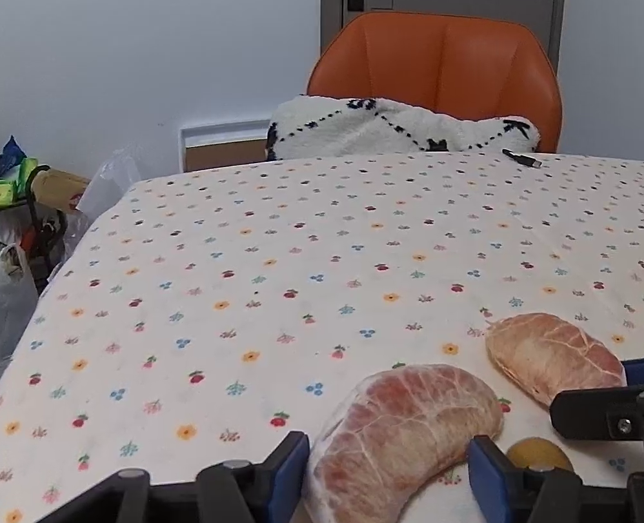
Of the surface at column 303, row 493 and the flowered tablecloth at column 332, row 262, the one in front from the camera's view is the surface at column 303, row 493.
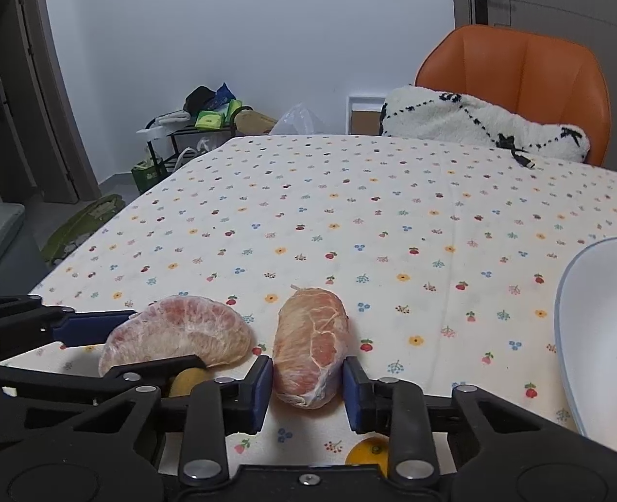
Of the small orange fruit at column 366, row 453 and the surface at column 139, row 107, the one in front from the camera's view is the small orange fruit at column 366, row 453.
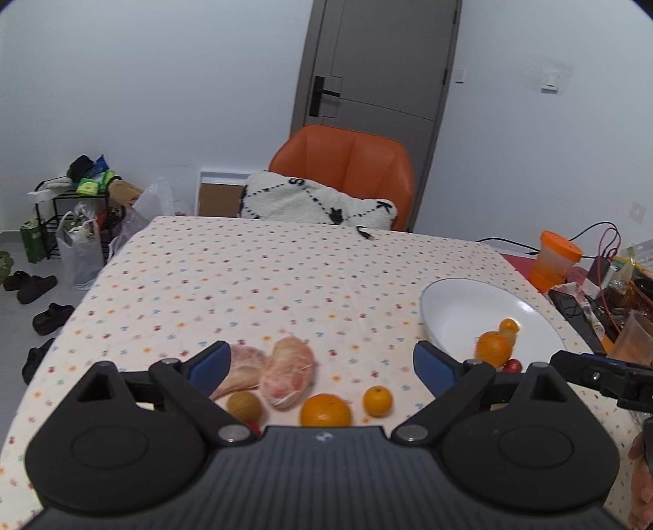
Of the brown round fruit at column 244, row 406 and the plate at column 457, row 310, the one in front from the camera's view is the brown round fruit.
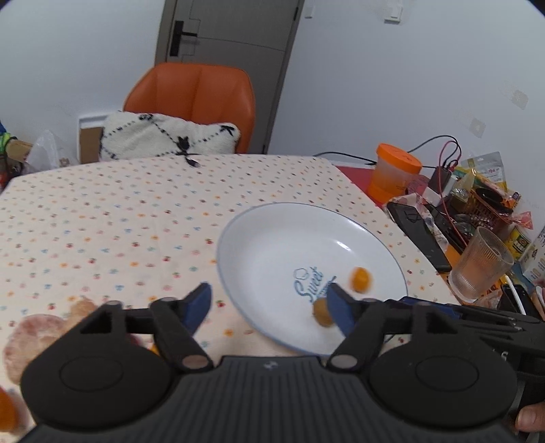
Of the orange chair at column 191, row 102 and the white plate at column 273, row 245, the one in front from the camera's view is the white plate.
